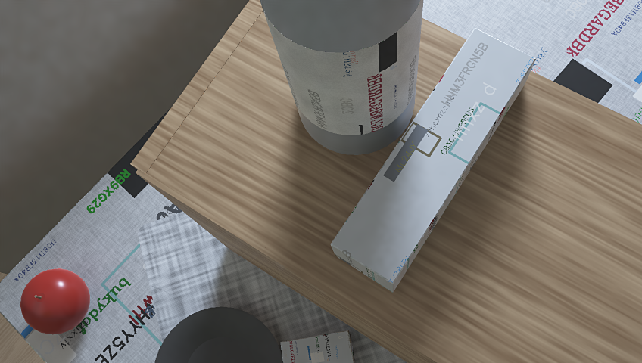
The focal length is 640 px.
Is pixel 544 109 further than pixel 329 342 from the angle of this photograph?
No

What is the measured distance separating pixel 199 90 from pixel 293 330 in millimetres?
342

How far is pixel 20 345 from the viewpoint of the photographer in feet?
5.54

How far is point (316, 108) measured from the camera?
0.41 m

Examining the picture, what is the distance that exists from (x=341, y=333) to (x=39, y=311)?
13.01 inches

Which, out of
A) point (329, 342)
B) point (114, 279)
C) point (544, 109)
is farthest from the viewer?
point (114, 279)

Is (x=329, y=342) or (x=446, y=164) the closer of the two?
(x=446, y=164)

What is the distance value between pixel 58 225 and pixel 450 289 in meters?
0.55

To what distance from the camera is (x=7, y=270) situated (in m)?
0.95

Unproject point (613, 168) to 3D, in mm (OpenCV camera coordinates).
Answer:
(204, -9, 449)

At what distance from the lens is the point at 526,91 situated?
473 millimetres

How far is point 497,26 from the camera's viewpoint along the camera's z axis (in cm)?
82.1

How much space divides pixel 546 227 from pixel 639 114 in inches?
16.17

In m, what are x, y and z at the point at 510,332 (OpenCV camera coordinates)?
(0.125, 0.100, 0.424)

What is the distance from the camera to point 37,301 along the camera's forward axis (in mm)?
705

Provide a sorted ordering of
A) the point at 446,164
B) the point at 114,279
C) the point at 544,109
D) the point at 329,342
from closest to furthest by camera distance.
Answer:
the point at 446,164 < the point at 544,109 < the point at 329,342 < the point at 114,279

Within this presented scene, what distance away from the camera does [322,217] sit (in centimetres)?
46.0

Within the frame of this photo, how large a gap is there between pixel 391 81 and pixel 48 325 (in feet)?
1.72

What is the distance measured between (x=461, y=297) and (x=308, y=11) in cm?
23.3

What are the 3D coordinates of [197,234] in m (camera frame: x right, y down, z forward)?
(-0.150, 0.064, 0.780)

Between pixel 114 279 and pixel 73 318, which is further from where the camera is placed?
pixel 114 279

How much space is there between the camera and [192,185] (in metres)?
0.48

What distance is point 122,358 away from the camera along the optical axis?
0.74 meters
